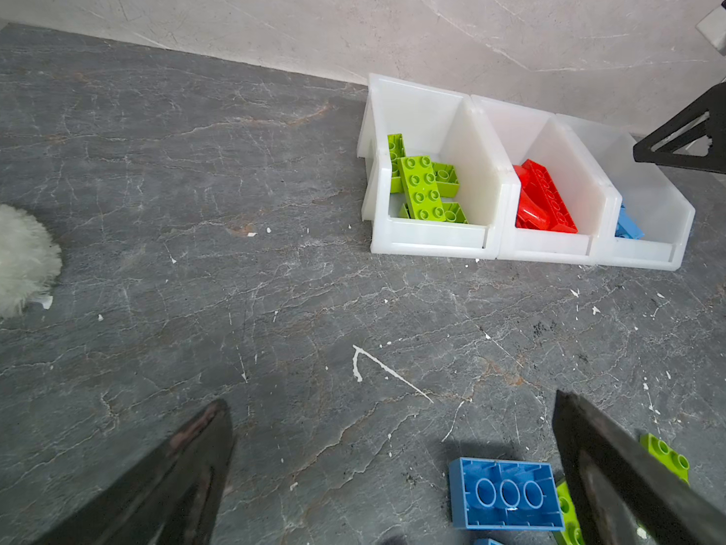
- If I exchange the positions of the red studded plastic brick at column 537, row 182 and the lime green brick at column 426, row 208, which way does the lime green brick at column 426, row 208 travel in this photo, left or right?
= right
- If y grows downward from the top of the photo, does the red studded plastic brick at column 537, row 182 have a smaller y than the blue lego at column 504, row 496?
= yes
- If the camera image is displayed rotated a half-turn, which side, right or left, would the lime green brick at column 426, row 208 be on relative to the red studded plastic brick at column 537, row 182?
= right
- Suppose a sound pulse were emitted from the camera. Which would it hit sooner, the red studded plastic brick at column 537, row 182 or the blue lego at column 504, row 496?
= the blue lego
- Is the claim 'the red studded plastic brick at column 537, row 182 is nearer the camera than the blue lego at column 504, row 496' false?
= yes
